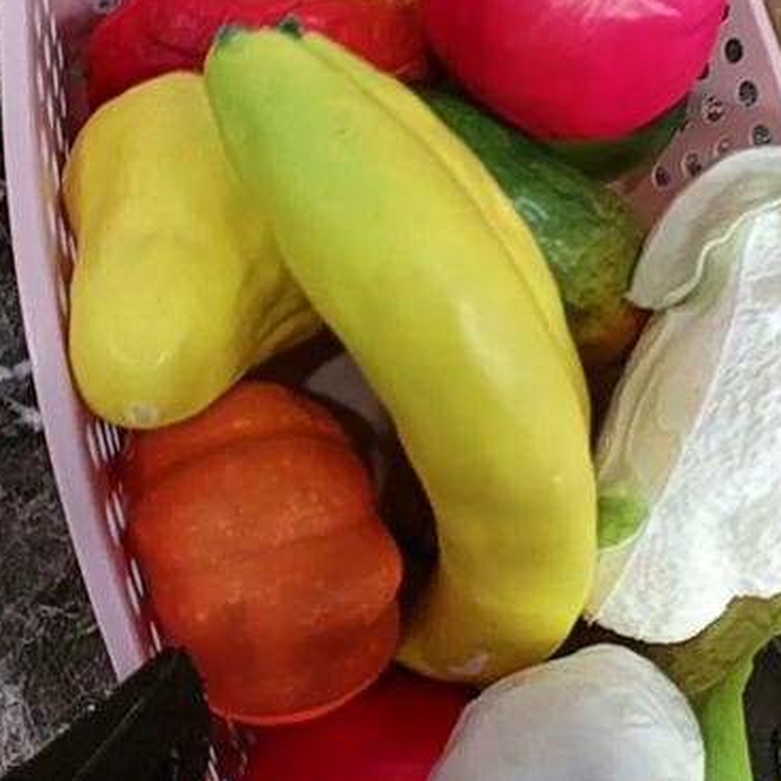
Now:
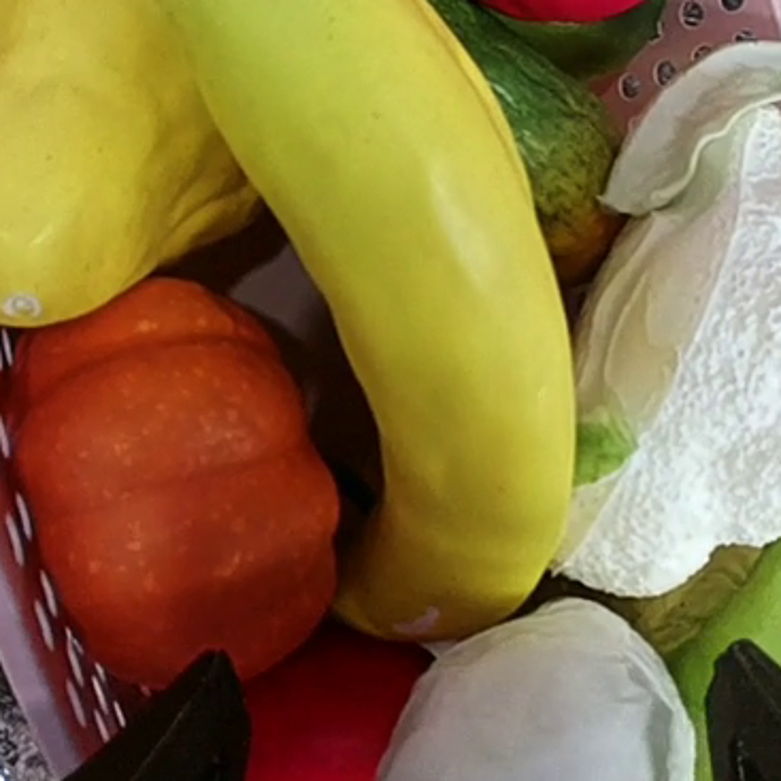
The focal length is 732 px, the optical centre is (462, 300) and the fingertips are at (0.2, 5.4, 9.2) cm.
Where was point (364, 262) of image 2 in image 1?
[411, 383]
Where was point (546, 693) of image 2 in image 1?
[563, 717]
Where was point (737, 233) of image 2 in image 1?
[732, 331]
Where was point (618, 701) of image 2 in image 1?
[623, 724]
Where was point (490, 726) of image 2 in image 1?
[516, 742]
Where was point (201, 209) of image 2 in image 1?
[282, 324]
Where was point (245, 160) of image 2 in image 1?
[317, 301]
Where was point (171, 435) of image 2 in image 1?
[263, 512]
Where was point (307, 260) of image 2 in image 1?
[369, 378]
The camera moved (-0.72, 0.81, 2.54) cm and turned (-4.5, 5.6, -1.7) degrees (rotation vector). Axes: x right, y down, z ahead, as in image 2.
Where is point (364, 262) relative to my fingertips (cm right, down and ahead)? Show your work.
In image 1: (411, 383)
Lens distortion: small
Without the rotation = (411, 383) rotated by (4.5, -5.6, 1.7) degrees = (337, 323)
Parallax in y = 323 - 262 = 61 px
Pixels from centre = 323 - 300 = 23 px
Depth = (focal length * move down - pixels from centre * move ahead) / parallax = (732 * 0.81 - 23 * 2.54) / 61 = (592.92 - 58.42) / 61 = 534.5 / 61 = 8.8 cm
Right of the camera = (x - centre x) * depth / focal length = (364 - 462) * 8.8 / 732 = -1.2 cm
Down from the camera = (y - centre y) * depth / focal length = (262 - 300) * 8.8 / 732 = -0.5 cm
Offset = (right, down, depth) - fingertips = (-1.2, -0.5, 8.8) - (0.2, 5.4, 9.2) = (-1.4, -5.9, -0.4) cm
Would the fingertips close on that exact spot? no
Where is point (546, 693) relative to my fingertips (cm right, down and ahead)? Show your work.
In image 1: (563, 717)
Lens distortion: large, but it has little effect on this depth
Without the rotation = (563, 717) rotated by (4.5, -5.6, 1.7) degrees = (477, 643)
Parallax in x = 477 - 546 = -69 px
Pixels from centre = 477 - 462 = 15 px
Depth = (focal length * move right - pixels from centre * move ahead) / parallax = (732 * (-0.72) - 15 * 2.54) / (-69) = (-527.04 - 38.1) / (-69) = -565.14 / (-69) = 8.2 cm
Right of the camera ≈ 1.0 cm
Down from the camera ≈ 4.9 cm
Offset = (right, down, depth) - fingertips = (1.0, 4.9, 8.2) - (0.2, 5.4, 9.2) = (0.8, -0.5, -1.0) cm
Would the fingertips close on that exact spot? yes
